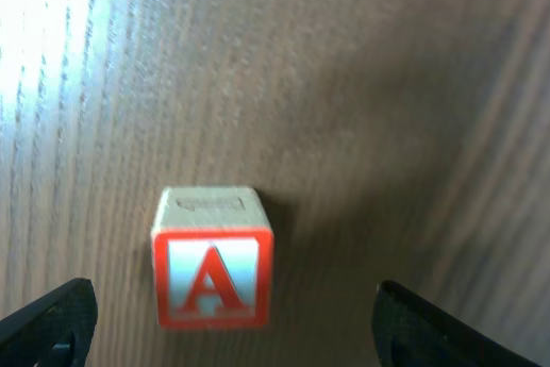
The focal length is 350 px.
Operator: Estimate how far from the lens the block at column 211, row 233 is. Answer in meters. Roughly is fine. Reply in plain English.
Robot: From where the picture was taken, the block at column 211, row 233 is about 0.09 meters away.
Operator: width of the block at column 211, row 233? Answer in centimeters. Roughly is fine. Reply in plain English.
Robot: The block at column 211, row 233 is approximately 3 centimeters in width.
